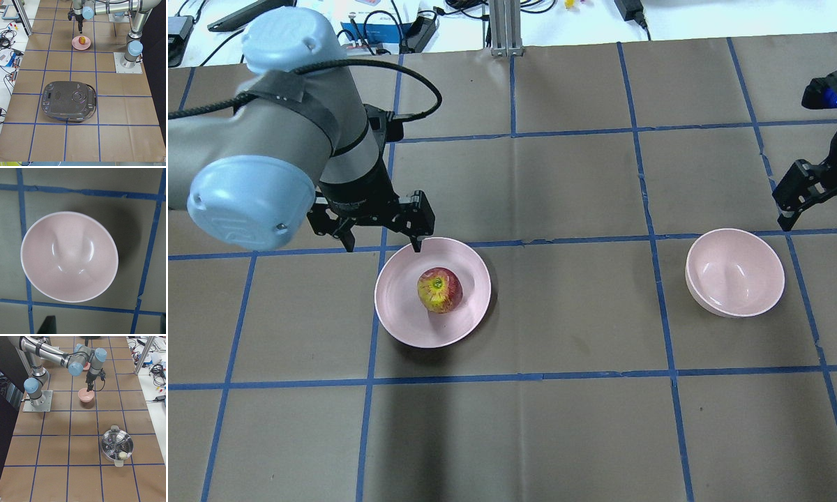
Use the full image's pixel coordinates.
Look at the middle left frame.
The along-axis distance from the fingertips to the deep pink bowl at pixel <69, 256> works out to 0.178m.
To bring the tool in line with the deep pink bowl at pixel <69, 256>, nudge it left.
